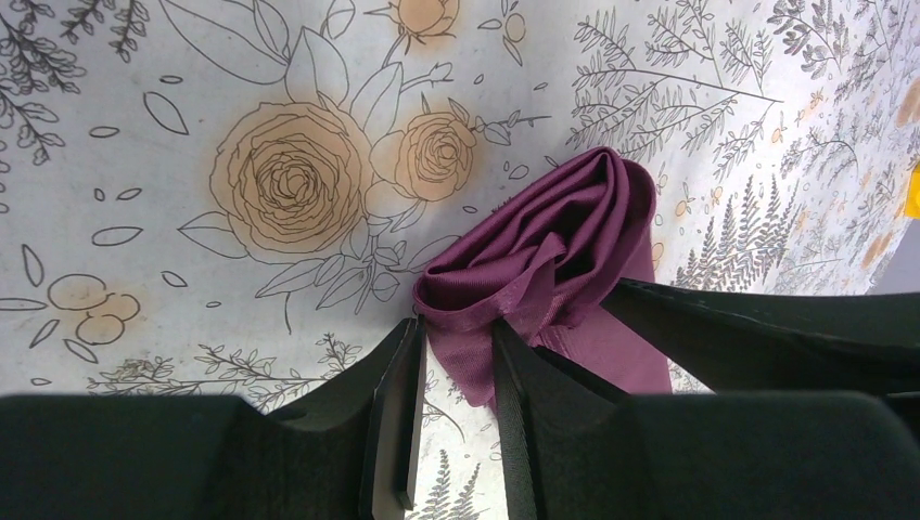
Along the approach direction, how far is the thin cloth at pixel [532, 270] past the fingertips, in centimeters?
0.7cm
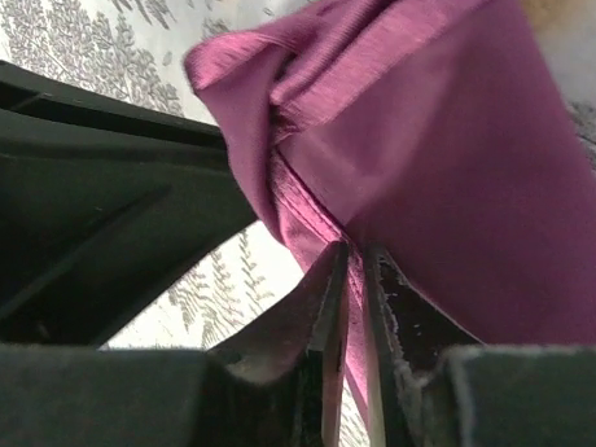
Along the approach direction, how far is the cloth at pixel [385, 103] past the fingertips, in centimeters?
1.2cm
